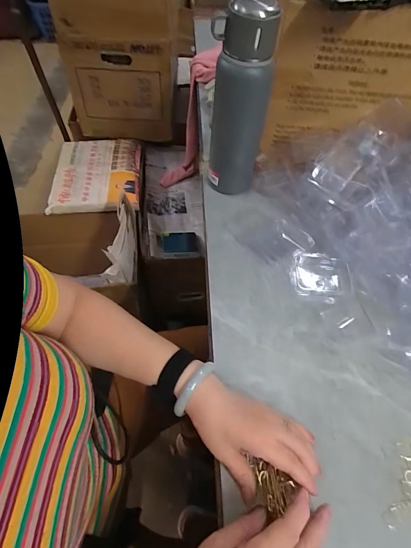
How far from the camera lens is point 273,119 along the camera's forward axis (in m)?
0.565

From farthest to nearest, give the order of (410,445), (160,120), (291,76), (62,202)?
1. (160,120)
2. (62,202)
3. (291,76)
4. (410,445)

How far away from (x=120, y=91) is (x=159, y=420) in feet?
3.351

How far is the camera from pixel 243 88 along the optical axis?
1.457ft

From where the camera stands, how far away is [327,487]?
336 mm

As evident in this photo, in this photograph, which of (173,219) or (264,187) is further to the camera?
(173,219)

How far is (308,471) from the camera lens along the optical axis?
1.023 feet

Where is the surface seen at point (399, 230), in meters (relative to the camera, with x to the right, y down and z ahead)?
(0.289, -0.064, 0.464)

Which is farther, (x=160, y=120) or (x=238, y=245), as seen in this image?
(x=160, y=120)

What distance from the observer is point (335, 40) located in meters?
0.464

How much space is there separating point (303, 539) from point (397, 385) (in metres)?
0.223

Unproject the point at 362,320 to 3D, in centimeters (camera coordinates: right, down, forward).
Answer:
(22.4, 6.6, 44.5)

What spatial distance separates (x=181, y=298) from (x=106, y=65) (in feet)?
2.578

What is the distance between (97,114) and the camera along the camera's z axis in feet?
3.653

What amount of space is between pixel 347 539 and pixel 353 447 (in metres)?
0.085

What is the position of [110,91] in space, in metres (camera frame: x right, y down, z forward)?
(-0.321, -0.616, 1.053)

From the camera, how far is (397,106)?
0.524m

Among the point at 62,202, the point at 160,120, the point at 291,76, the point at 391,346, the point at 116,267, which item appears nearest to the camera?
the point at 391,346

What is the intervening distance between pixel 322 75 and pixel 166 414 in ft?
2.154

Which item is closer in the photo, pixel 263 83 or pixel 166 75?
pixel 263 83

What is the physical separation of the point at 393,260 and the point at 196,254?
54.8 cm

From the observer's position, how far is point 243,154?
1.752 feet

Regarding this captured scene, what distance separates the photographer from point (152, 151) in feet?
4.082
